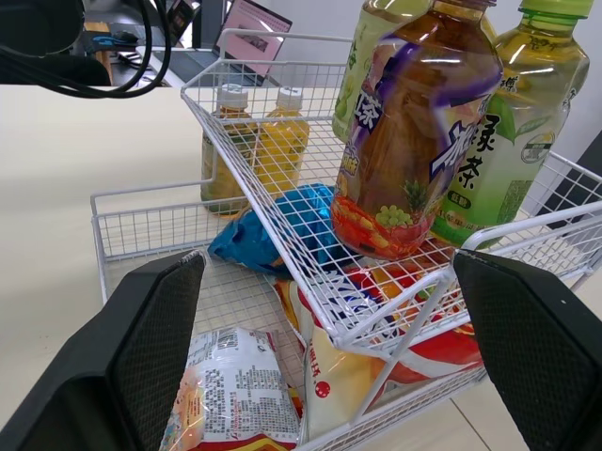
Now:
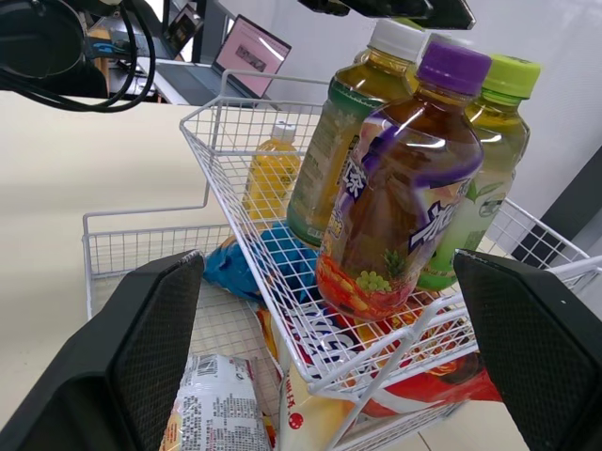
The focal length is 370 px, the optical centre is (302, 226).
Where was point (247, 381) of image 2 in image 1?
[270, 353]
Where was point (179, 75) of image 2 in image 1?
[180, 61]
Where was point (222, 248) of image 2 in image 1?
[234, 221]
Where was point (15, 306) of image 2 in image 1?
[31, 292]
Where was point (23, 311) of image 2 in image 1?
[40, 297]
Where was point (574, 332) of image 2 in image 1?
on the gripper
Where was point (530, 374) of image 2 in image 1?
on the gripper
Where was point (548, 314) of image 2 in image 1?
on the gripper
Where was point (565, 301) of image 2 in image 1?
on the gripper
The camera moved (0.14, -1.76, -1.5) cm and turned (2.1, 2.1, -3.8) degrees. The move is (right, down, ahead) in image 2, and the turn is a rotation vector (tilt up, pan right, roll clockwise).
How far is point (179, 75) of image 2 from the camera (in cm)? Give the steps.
Same point in image 1: (180, 61)
Lens distortion: small
With the camera's turn undone = (180, 61) rotated by (-2.1, -2.1, 3.8) degrees = (178, 67)
Shift in y = 67 − 75 = -8 px, too small to triangulate
Depth by eye ≈ 119.1 cm
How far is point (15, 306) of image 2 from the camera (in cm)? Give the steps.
Same point in image 1: (31, 292)
Lens distortion: small
With the camera's turn undone = (31, 292) rotated by (-2.1, -2.1, 3.8) degrees = (3, 289)
Shift in y = 289 − 306 = -17 px
Pixels from centre = 289 − 226 = 63 px
Depth = (focal length × move down − pixels from centre × move ahead) ÷ shift = (370 × (-1.76) − 63 × (-1.5)) ÷ (-17) = (-651.2 − (-94.5)) ÷ (-17) = -556.7 ÷ (-17) = 32.7 cm
